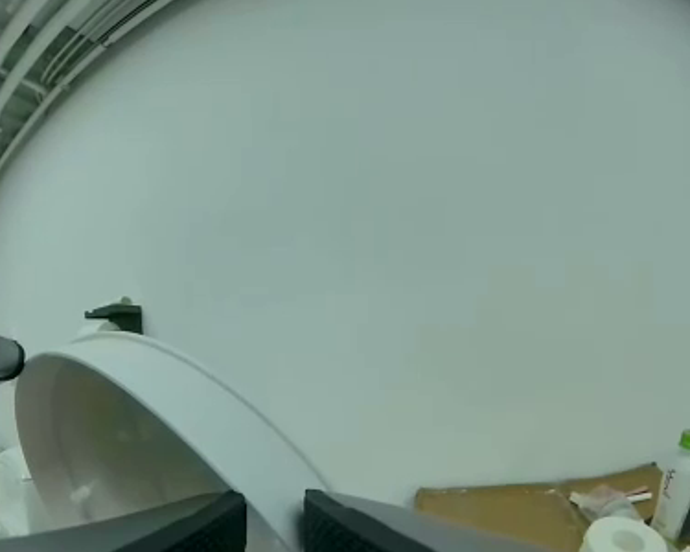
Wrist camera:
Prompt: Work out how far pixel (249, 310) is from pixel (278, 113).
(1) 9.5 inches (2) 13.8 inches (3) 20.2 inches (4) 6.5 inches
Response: 3

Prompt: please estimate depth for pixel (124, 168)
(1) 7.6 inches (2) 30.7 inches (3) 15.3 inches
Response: 2

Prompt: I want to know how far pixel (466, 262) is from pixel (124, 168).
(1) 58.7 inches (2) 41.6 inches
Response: 2

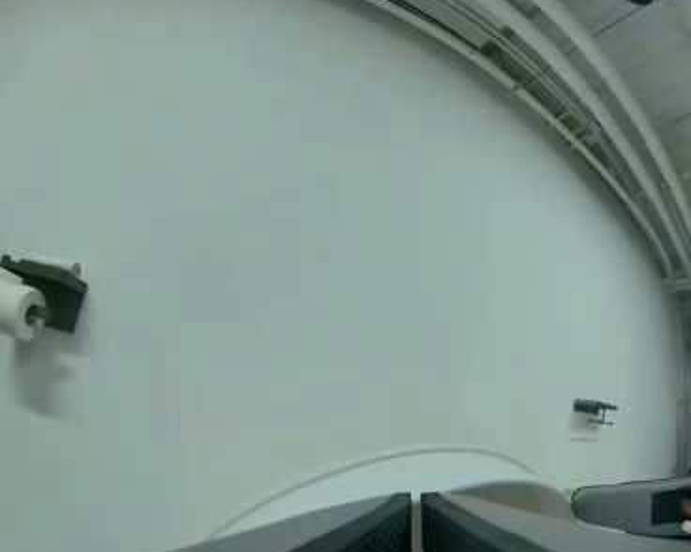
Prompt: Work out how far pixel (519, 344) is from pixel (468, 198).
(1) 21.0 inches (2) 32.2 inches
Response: 1

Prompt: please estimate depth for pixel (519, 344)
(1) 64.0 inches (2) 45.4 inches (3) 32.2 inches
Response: 3

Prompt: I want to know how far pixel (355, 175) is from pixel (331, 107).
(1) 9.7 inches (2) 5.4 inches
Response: 1

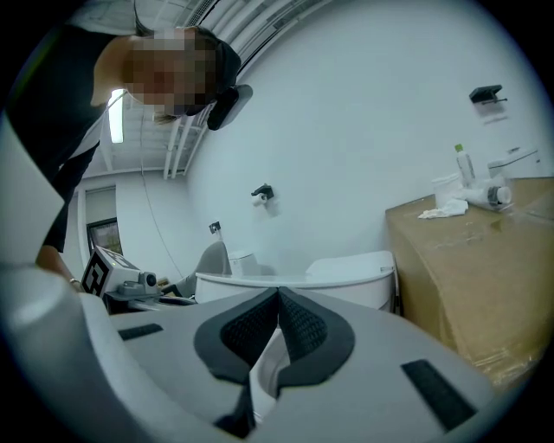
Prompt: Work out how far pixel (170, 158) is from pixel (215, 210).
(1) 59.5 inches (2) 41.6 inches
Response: 1

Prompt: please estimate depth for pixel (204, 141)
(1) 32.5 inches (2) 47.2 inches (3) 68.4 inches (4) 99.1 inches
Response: 3

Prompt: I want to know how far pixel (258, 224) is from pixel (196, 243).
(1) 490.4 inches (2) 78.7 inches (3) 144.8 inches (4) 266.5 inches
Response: 2

